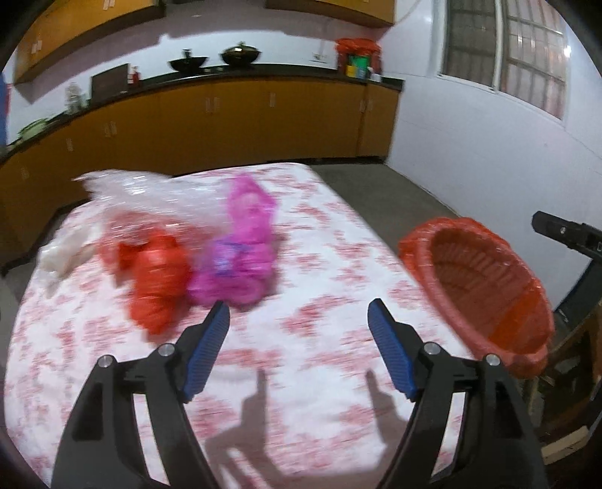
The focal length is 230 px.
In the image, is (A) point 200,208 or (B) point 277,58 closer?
(A) point 200,208

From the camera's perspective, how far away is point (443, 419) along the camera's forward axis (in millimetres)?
40

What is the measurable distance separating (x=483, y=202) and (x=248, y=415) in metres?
1.69

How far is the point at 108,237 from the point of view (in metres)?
0.18

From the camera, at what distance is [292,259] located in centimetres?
25.6

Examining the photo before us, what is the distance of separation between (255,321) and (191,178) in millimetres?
338

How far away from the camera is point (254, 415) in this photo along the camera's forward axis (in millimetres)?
129

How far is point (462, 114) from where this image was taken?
111.6 cm

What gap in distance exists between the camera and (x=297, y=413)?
0.13 meters

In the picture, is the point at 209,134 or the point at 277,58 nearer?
the point at 209,134

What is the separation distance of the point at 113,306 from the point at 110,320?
1.9cm

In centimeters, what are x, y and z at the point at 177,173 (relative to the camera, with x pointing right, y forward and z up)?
(-88.2, 144.7, 52.9)

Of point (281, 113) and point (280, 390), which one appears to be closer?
point (280, 390)

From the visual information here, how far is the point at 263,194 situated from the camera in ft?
0.83

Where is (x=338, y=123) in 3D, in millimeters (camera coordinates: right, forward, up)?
(303, 1624, 972)

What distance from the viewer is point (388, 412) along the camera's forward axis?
0.430 ft

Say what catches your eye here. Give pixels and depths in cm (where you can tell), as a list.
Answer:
- red plastic bag (158, 278): 16.8 cm
- crumpled pink plastic bag (245, 248): 20.7 cm
- window (527, 56)
- red bin (485, 286): 34.9 cm
- floral tablecloth (301, 331): 18.8 cm

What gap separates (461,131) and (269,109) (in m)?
1.37
